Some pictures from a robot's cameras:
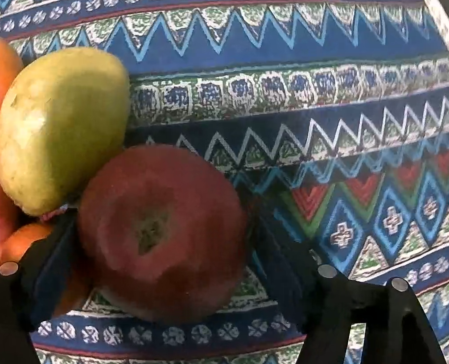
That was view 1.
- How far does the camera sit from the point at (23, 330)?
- Close to 0.046 m.
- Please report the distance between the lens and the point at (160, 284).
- Approximately 0.086 m.
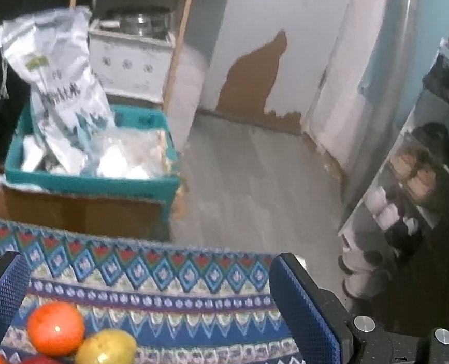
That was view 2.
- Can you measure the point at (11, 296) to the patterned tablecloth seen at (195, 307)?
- Best guess: 0.355 m.
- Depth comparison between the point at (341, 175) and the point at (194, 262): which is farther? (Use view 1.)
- The point at (341, 175) is further.
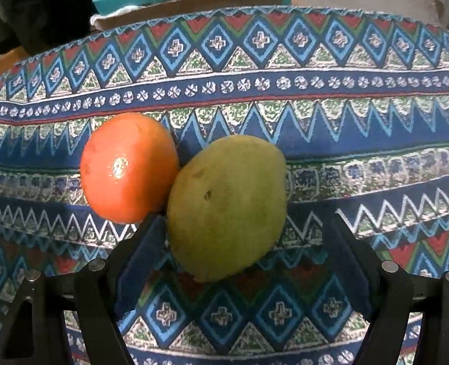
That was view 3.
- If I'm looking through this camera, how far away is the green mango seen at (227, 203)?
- Approximately 0.101 m.
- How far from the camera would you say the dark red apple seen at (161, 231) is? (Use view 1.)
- About 0.088 m from the camera.
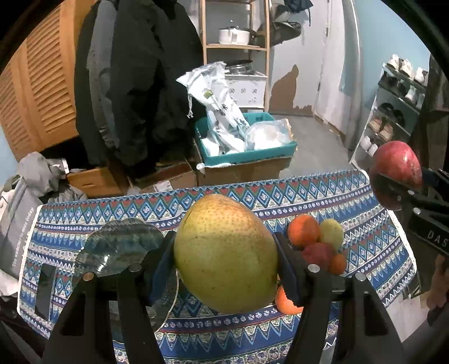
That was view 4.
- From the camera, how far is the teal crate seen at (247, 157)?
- It's 0.564 m away.
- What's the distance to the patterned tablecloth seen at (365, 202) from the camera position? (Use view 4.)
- It's 0.382 m away.
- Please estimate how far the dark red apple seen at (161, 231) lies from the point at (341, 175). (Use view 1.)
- roughly 0.106 m
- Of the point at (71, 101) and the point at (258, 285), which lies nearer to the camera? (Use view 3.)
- The point at (258, 285) is in front.
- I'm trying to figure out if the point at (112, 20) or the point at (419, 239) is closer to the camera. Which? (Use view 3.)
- The point at (419, 239) is nearer.
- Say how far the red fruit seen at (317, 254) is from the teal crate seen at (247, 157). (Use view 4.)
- Just about 0.392 m.
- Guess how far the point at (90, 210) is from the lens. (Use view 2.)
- Roughly 0.598 m from the viewpoint.
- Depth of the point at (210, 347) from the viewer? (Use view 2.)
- The camera is 0.375 m from the point at (210, 347).
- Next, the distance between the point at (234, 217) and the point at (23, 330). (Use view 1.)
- 0.077 m
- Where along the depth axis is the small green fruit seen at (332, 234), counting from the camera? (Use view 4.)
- The small green fruit seen at (332, 234) sits about 0.280 m away.
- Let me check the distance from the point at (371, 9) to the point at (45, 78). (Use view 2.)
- They're about 1.651 m apart.
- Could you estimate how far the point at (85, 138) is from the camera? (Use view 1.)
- The depth is 0.094 m.
